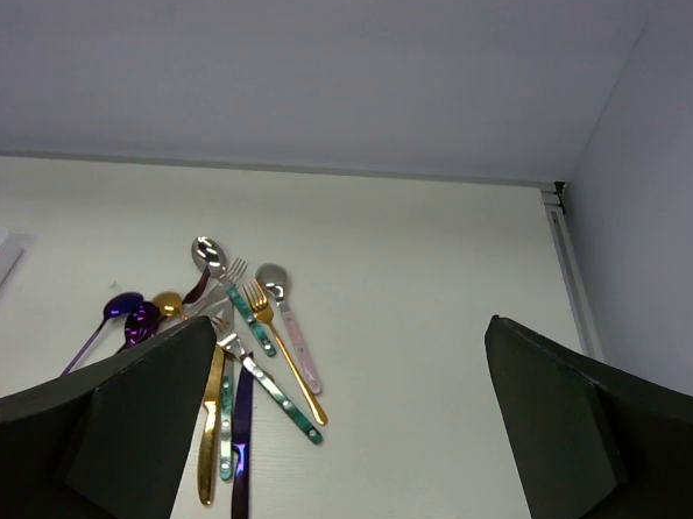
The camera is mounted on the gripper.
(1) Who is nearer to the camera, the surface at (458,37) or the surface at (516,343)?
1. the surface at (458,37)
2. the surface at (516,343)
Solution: 2
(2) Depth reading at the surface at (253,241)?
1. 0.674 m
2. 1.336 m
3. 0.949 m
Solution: 1
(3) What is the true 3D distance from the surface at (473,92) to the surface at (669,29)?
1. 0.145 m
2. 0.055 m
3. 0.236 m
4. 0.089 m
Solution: 3
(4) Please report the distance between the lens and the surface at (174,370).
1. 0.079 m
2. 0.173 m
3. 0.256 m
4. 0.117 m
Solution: 4
